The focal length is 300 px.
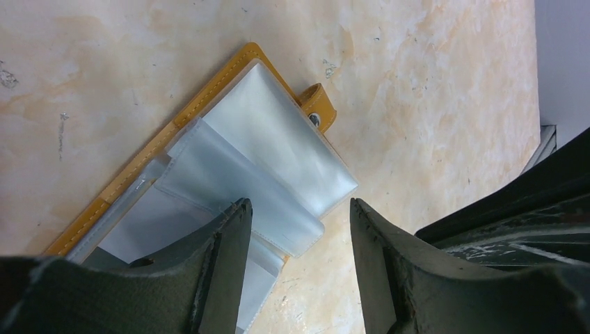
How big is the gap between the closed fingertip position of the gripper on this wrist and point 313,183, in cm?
2.4

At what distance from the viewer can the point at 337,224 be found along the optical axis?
0.695ft

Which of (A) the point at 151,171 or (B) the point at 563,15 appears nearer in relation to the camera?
(A) the point at 151,171

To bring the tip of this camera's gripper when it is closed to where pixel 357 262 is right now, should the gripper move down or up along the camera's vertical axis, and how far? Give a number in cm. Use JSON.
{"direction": "down", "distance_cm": 2.2}

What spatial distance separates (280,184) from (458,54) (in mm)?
260

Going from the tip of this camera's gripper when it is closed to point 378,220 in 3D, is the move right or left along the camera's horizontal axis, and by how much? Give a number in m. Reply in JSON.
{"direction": "right", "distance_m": 0.029}

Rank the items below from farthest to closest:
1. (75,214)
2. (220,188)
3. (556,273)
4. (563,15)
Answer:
(563,15), (220,188), (75,214), (556,273)

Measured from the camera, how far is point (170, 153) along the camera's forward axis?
12.8cm

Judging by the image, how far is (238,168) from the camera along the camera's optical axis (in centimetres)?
14.4

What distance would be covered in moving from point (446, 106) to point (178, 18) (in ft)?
0.852

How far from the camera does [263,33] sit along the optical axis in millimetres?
162

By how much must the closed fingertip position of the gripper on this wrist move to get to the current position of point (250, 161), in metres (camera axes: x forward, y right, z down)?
(-0.001, -0.025, -0.022)

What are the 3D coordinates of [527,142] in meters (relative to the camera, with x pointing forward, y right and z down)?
(0.477, 0.365, -0.040)

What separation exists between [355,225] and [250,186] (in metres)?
0.054

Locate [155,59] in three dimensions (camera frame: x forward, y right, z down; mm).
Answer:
(130, -63, -47)

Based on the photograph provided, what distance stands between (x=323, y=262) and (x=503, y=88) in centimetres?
35.9

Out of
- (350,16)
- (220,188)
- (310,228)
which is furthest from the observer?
(350,16)

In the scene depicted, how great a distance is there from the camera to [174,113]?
13.7 cm

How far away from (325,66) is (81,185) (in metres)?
0.147

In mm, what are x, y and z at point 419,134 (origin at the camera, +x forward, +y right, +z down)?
(271, 109, -29)

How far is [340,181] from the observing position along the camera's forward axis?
0.577ft

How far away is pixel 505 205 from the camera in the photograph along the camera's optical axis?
0.380 feet

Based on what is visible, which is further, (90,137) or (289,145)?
(289,145)

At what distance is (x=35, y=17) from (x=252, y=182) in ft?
0.336

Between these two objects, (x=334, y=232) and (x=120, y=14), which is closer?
(x=120, y=14)

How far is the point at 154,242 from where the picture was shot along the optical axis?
128mm

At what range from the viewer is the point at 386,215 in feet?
0.817
